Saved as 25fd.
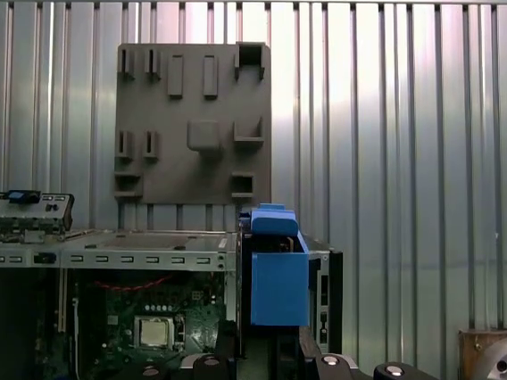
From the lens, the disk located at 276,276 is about 12 cm away.
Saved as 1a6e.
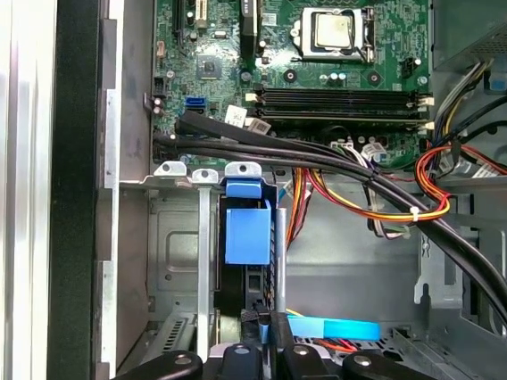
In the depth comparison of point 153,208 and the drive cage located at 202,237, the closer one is the drive cage located at 202,237.
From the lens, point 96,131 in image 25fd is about 47 cm away.
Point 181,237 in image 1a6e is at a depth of 32 cm.
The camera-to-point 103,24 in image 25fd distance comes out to 48 cm.
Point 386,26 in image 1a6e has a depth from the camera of 32 cm.
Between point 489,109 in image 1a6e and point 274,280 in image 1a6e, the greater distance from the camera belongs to point 489,109 in image 1a6e.
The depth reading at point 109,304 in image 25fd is 45 cm.
